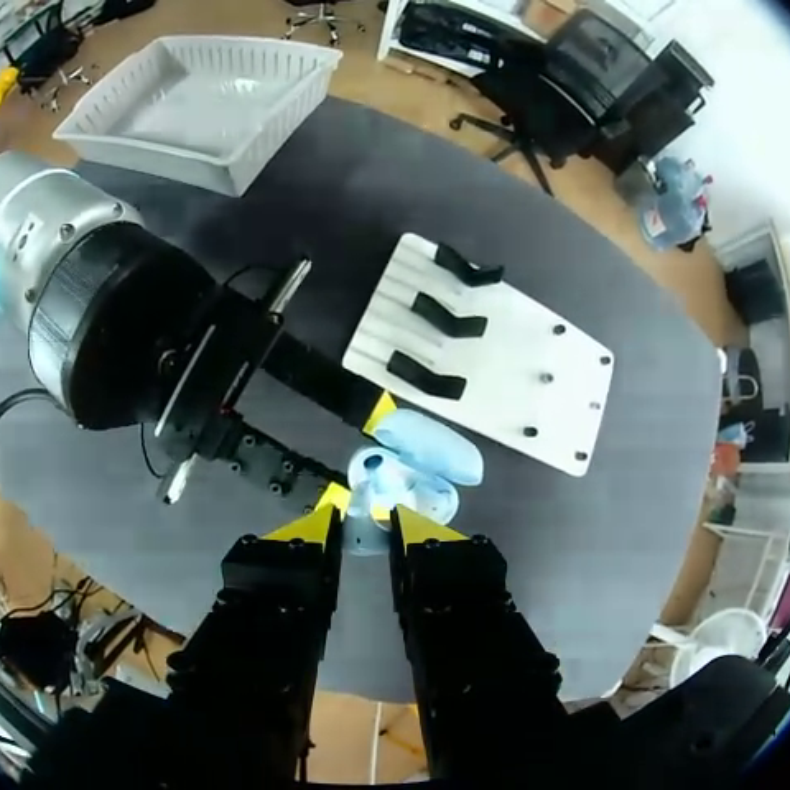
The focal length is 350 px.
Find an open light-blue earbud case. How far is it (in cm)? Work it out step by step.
Pixel: (428, 450)
Endpoints: (351, 459), (481, 471)
Size in pixels = sqrt((481 - 351)^2 + (471 - 459)^2) = 131 px
True size ≈ 5.3 cm
Depth = focal length * true size / size in pixels = 350 * 5.3 / 131 = 14.2 cm
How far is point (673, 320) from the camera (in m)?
0.41
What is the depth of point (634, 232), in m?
1.40
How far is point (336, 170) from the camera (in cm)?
34.5
